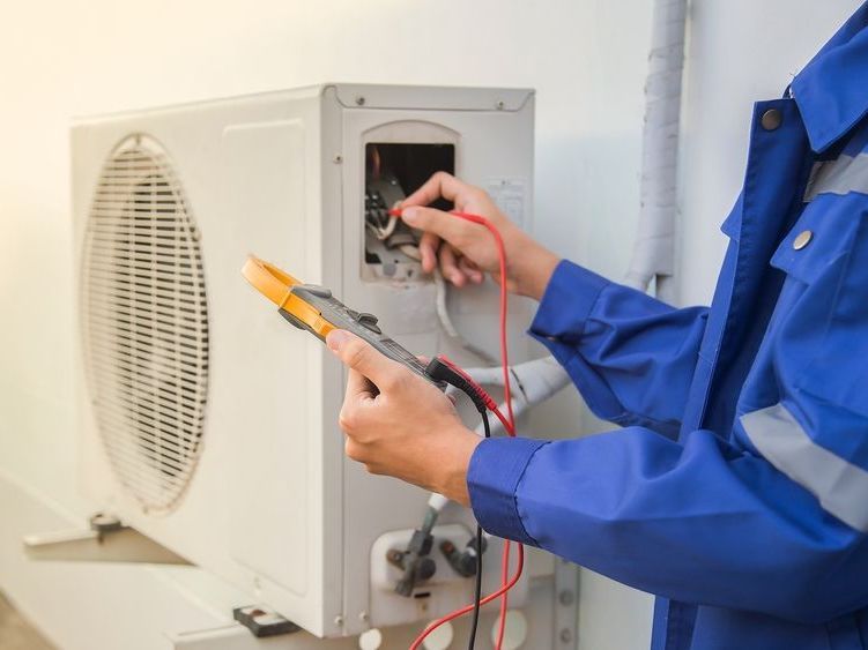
<question>Estimate the camera's range to the black probe connector located at column 459, row 382. Measure in meters. A rough figure will do. Number only.</question>
<answer>1.4</answer>
<question>Tell me the distance from the camera to the blue jacket sleeve located at column 621, row 346. Measure in meters. A rough figure will do. Number only.</question>
<answer>1.6</answer>
<question>distance camera the circular fan grille located at column 145, row 322
Measure in meters. A rough figure will do. Number only.</question>
<answer>1.9</answer>
<question>Is it the unit side panel or the hand gripping multimeter located at column 332, row 315 that's closer to the camera?</question>
<answer>hand gripping multimeter</answer>
<question>From where this photo was taken, how far away is point column 748, row 297 (meters)? A rough figure will do. Number only.</question>
<answer>1.4</answer>
<question>Point column 413, row 216 or point column 788, row 469: which one is nearer the camera?</question>
<answer>point column 788, row 469</answer>
